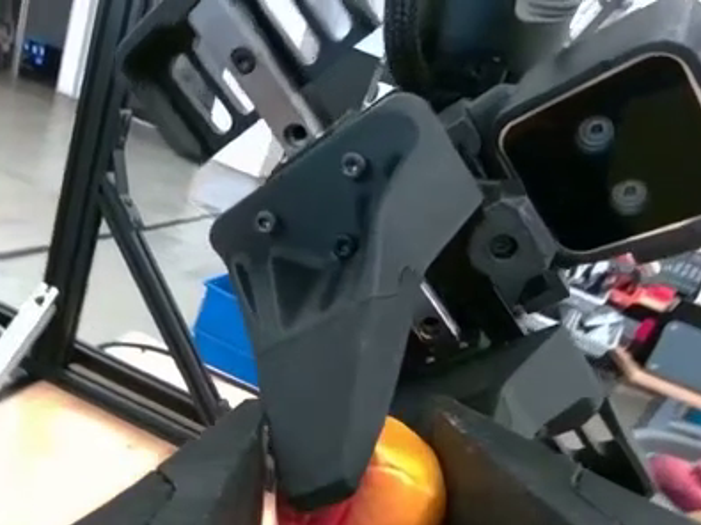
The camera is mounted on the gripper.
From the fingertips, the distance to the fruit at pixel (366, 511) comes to 24 mm.
